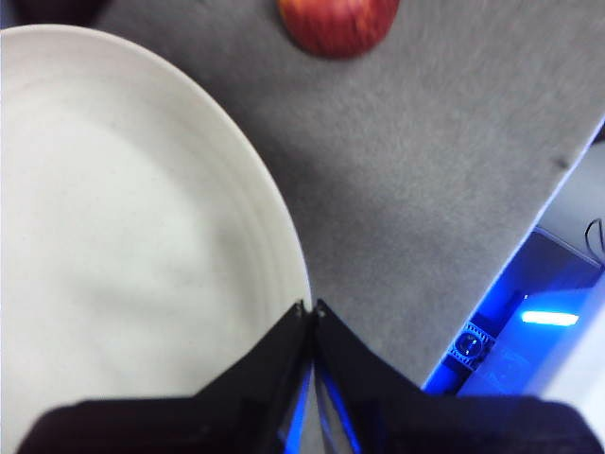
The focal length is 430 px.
What distance is the apple at (x=338, y=21) from the camera at?
Around 9.0 in

From the camera, how far is point (x=560, y=377)?
Around 9.0 in

What's the distance between the apple at (x=338, y=21) and the cream plate at (x=124, y=218)?
Around 5.9 in

